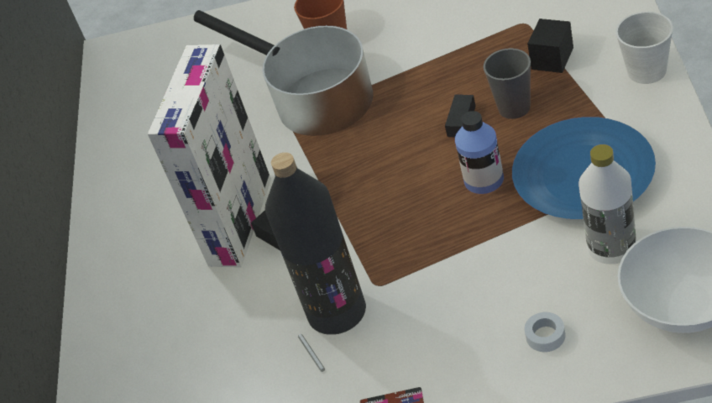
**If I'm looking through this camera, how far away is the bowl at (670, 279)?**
It's about 5.8 feet away.

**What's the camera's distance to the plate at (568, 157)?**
That's 6.5 feet.

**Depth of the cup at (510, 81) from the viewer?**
About 6.5 feet from the camera.

